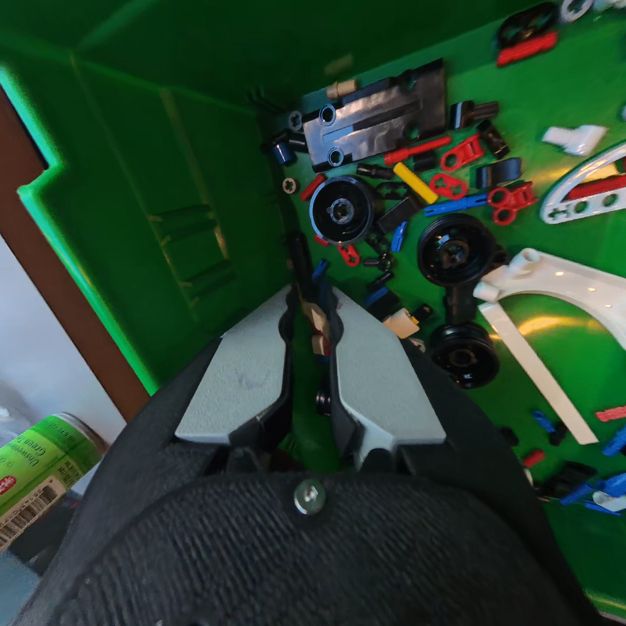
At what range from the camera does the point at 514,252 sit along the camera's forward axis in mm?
119

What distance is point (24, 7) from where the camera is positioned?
0.05 metres

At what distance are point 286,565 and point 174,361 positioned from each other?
72 mm

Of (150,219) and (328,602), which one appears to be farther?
(150,219)

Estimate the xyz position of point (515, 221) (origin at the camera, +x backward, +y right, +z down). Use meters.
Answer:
(-0.113, 0.088, -0.040)

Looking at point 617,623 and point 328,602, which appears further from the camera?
point 617,623

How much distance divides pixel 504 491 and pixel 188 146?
0.446 ft

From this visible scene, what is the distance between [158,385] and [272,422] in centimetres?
4.6

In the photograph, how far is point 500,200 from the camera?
10.8cm

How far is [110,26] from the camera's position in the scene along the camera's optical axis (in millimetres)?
63

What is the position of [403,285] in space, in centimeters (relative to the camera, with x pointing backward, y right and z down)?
(-14.5, 5.0, -1.5)

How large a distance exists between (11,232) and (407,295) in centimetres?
20.3

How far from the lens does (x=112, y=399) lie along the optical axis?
0.18 m

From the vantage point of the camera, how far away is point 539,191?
0.11m

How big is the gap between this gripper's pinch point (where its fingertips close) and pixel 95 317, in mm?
136

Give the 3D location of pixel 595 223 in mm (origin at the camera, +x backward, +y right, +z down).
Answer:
(-105, 113, -36)

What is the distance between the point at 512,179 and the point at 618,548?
0.741ft

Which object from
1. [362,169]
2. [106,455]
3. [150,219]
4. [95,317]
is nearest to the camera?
[106,455]

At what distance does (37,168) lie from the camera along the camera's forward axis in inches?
5.37

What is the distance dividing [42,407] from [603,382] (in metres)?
0.41

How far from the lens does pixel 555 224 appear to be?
110 millimetres

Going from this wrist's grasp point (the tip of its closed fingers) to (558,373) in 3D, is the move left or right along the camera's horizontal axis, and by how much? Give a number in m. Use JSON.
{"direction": "right", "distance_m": 0.130}

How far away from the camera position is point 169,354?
3.60 inches

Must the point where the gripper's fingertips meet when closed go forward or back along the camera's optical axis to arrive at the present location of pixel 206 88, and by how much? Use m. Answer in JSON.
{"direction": "back", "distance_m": 0.057}

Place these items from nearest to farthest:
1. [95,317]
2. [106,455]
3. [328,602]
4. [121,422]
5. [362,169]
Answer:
1. [328,602]
2. [106,455]
3. [362,169]
4. [95,317]
5. [121,422]

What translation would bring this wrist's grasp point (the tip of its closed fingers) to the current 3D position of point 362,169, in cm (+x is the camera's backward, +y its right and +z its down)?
(3.3, 2.3, -5.0)

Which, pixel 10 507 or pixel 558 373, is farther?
pixel 10 507
